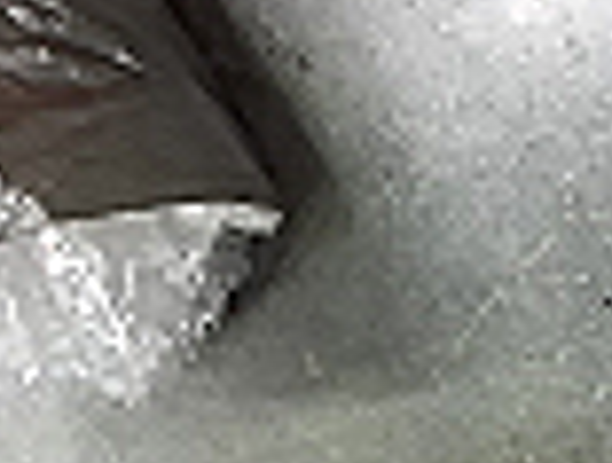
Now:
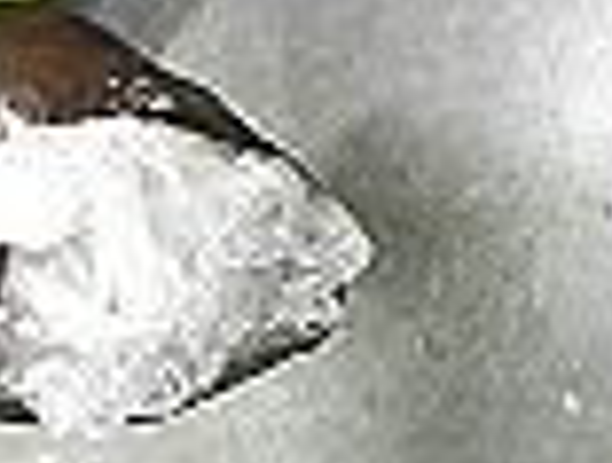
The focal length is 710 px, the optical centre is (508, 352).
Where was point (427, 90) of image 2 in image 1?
out of view
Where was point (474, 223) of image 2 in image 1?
hidden
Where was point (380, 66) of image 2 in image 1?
out of view
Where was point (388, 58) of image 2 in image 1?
out of view
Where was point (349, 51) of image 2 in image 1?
out of view
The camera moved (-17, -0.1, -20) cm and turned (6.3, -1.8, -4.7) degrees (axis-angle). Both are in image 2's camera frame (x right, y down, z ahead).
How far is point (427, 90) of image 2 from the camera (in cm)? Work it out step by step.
Match in image 1: out of view, so can't triangulate
Depth by eye ~ 68.8 cm
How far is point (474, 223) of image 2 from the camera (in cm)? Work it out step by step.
Match in image 1: hidden, so can't triangulate
Depth by eye ~ 67.9 cm
